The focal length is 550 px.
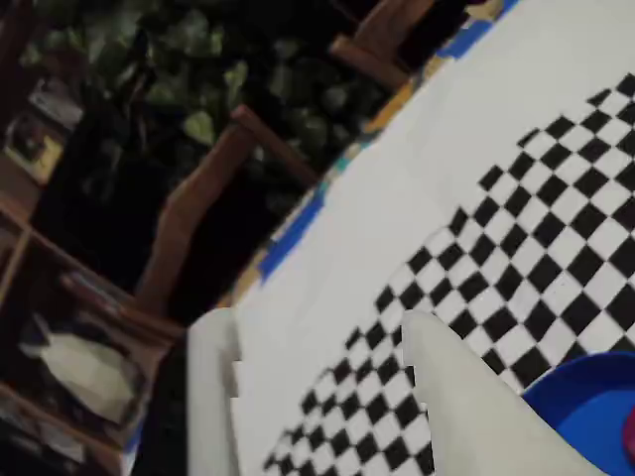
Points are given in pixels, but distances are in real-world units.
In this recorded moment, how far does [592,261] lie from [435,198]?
178mm

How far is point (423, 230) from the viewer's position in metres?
0.418

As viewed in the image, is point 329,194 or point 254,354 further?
point 329,194

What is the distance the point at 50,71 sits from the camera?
119.3 centimetres

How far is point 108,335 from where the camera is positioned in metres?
1.436

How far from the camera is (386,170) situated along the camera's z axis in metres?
0.514

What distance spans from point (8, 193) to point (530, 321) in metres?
1.419

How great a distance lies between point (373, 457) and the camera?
0.326 metres

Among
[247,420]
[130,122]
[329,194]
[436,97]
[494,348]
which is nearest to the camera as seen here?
[494,348]

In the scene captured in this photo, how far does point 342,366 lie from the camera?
0.408 metres

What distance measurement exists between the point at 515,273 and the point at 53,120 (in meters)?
1.259

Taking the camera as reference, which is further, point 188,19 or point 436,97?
point 188,19

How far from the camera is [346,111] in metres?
1.030

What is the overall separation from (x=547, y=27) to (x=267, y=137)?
1.673ft

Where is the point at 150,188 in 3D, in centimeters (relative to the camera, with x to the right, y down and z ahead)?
(-42.3, -9.3, 104.4)

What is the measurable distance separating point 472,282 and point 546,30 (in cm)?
25.0

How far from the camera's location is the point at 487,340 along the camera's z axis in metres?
0.305

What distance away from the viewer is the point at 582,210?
0.292 metres

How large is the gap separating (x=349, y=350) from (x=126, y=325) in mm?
1181

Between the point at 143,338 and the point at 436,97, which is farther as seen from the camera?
the point at 143,338

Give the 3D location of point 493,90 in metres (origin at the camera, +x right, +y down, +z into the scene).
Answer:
(0.118, -0.124, 0.443)

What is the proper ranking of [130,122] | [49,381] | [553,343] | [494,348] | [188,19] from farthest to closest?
[49,381] > [130,122] > [188,19] > [494,348] > [553,343]

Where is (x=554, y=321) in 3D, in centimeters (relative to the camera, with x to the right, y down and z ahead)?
(10.6, 4.7, 27.4)
